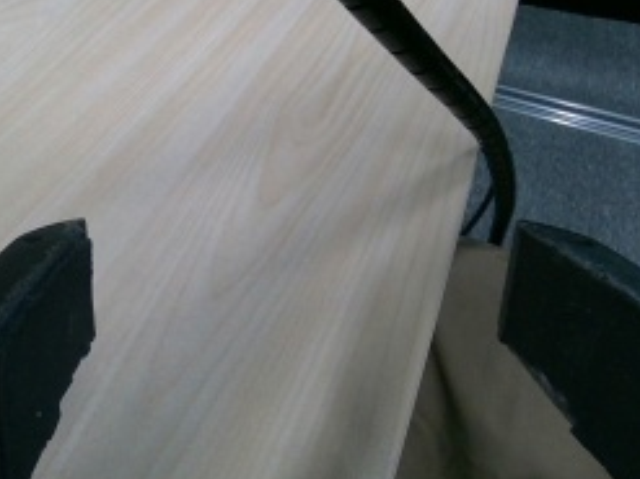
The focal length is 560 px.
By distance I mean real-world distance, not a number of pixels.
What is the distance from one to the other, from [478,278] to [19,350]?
0.808 ft

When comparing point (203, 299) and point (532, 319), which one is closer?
point (532, 319)

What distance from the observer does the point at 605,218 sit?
1101 mm

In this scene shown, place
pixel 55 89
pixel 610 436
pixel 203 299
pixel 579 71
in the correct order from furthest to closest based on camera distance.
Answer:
pixel 579 71
pixel 55 89
pixel 203 299
pixel 610 436

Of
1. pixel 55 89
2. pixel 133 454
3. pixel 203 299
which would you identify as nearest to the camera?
pixel 133 454

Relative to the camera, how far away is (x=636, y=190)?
1.156 m

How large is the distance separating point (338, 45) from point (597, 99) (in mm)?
1234

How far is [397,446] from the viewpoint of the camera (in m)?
0.159

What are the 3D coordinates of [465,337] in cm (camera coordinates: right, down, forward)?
(6.5, 4.5, 27.1)

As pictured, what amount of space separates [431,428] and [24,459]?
20.3cm

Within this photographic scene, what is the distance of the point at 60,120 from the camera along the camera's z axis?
0.231 m

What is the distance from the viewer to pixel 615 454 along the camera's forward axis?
81 millimetres

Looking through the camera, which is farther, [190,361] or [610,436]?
[190,361]

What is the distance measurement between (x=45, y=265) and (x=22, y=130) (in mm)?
178

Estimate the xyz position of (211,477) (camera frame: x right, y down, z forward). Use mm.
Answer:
(-29, 63, 148)

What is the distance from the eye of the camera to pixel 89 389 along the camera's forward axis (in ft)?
0.519

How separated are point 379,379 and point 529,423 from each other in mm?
111

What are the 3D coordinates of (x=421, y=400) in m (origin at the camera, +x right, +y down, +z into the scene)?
(0.043, 0.069, 0.254)

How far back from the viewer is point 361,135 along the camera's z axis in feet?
0.792

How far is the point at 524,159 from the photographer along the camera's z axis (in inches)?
46.78

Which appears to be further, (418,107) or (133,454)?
(418,107)

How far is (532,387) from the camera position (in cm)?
25.9

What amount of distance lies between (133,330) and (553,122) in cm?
126.3
